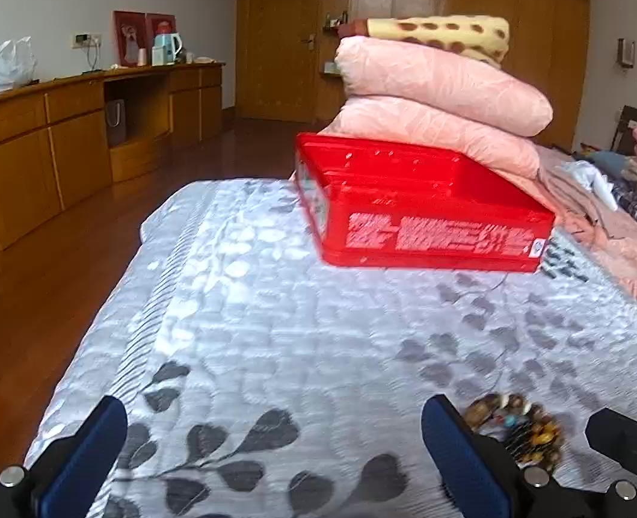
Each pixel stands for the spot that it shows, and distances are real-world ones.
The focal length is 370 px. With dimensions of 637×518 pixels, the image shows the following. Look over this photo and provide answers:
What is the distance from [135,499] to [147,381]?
7.3 centimetres

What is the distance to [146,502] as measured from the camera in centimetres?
12.0

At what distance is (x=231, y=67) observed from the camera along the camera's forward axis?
12.270 ft

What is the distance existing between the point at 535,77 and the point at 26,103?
3787 millimetres

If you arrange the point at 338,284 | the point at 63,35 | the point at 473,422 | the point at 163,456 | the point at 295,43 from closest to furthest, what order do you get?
the point at 163,456 < the point at 473,422 < the point at 338,284 < the point at 63,35 < the point at 295,43

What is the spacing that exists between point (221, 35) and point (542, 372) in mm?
4152

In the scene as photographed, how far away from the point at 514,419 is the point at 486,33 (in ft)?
3.680

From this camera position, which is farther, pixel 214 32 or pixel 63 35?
pixel 214 32

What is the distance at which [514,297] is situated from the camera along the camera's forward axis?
0.308 metres

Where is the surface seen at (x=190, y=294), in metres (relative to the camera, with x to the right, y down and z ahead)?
(-0.093, 0.025, 0.258)

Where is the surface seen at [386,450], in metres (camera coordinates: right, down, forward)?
(0.036, 0.094, 0.165)

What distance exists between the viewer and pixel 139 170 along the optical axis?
6.024ft

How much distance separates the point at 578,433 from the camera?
0.579 ft

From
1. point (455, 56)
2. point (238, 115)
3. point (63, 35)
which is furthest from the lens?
point (238, 115)

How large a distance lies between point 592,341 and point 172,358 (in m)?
0.341

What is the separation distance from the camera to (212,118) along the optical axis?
2.678 meters

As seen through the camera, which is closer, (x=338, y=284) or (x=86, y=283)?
(x=338, y=284)

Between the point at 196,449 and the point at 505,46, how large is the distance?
126.5cm

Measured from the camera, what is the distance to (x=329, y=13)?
3.171 meters

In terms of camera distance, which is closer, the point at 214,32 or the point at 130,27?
the point at 130,27

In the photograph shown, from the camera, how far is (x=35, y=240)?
1235mm

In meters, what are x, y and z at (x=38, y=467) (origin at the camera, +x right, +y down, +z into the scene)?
(-0.063, 0.046, 0.056)

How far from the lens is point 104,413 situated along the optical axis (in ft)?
0.274
